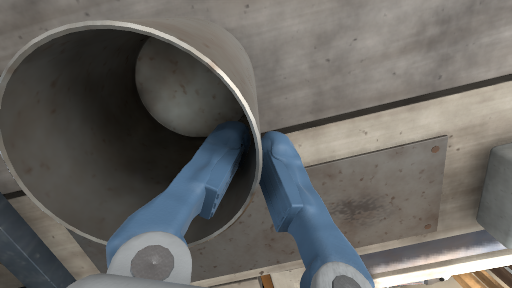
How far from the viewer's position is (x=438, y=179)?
274 millimetres

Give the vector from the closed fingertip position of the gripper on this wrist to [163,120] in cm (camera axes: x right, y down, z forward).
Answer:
(-6.7, -1.8, 7.3)

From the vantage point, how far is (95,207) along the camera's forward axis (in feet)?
0.368

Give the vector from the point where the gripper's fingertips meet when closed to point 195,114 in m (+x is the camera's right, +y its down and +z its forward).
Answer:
(-0.043, -0.022, 0.071)

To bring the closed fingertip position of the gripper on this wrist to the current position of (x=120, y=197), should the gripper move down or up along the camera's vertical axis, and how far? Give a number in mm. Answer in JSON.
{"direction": "down", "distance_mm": 25}

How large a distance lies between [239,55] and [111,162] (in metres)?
0.086

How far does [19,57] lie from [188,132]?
0.428 ft

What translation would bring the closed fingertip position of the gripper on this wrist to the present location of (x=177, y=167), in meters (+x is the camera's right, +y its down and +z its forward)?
(-0.046, 0.014, 0.039)

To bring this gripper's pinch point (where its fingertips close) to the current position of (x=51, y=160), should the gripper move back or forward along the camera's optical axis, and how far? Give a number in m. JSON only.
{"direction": "back", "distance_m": 0.019}

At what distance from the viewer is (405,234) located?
0.309 m

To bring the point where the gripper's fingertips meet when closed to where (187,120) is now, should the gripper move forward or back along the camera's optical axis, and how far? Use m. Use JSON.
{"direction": "forward", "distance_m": 0.073}

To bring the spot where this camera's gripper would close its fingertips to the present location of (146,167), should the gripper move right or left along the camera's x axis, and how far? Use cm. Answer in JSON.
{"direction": "left", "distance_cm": 6.1}

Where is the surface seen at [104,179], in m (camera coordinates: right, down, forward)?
(-0.073, 0.017, 0.125)

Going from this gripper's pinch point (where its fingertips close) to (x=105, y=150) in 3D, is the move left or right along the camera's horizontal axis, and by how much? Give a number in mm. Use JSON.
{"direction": "left", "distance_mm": 76}

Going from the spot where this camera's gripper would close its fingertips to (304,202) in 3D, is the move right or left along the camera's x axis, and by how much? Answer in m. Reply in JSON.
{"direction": "right", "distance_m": 0.019}

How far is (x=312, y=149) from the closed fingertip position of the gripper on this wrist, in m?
0.143

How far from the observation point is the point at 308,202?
0.092 metres

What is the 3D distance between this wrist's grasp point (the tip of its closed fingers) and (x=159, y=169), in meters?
0.065

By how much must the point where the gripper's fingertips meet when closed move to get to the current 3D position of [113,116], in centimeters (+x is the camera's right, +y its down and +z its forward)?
(-8.0, -1.6, 2.8)

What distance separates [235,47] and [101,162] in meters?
0.089
